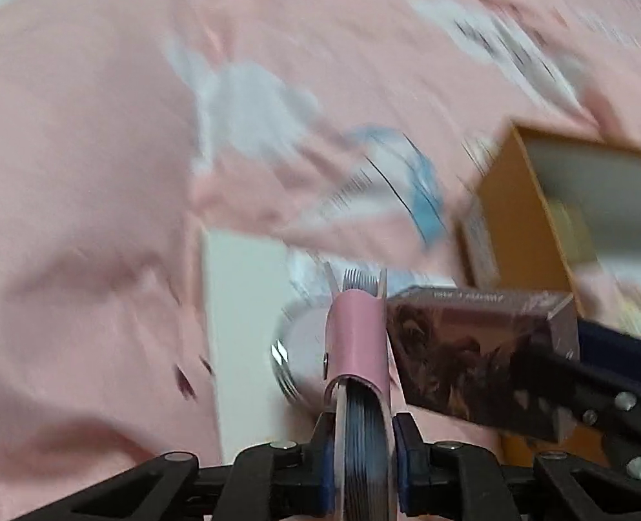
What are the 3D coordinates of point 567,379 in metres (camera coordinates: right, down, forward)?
(0.081, 0.038, 0.141)

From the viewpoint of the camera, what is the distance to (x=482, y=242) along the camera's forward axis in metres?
0.336

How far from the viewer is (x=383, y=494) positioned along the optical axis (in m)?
0.112

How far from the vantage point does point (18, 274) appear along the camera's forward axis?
0.150 m

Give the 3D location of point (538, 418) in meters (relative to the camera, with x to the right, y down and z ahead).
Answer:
(0.079, 0.057, 0.156)

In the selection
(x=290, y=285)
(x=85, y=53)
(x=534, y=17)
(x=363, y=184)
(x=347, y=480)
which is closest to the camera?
(x=347, y=480)

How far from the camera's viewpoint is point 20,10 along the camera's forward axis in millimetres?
248

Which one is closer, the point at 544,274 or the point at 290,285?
the point at 544,274

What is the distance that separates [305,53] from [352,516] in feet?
1.219

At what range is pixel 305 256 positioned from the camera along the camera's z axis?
32.7 cm

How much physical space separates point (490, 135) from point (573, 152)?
0.125 metres

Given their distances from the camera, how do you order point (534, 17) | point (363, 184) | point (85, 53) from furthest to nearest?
point (534, 17) > point (363, 184) > point (85, 53)

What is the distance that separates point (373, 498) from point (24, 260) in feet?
0.474

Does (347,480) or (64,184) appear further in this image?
(64,184)

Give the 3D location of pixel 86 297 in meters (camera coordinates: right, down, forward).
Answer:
(-0.094, 0.013, 0.177)

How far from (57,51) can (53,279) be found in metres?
0.143

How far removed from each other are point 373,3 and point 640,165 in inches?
13.16

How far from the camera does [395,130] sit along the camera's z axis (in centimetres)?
38.5

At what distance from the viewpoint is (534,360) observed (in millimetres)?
153

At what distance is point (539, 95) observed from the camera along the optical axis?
517mm

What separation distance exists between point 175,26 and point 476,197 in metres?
0.268

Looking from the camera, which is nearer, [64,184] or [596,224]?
[64,184]

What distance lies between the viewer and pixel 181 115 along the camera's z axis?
0.971 ft
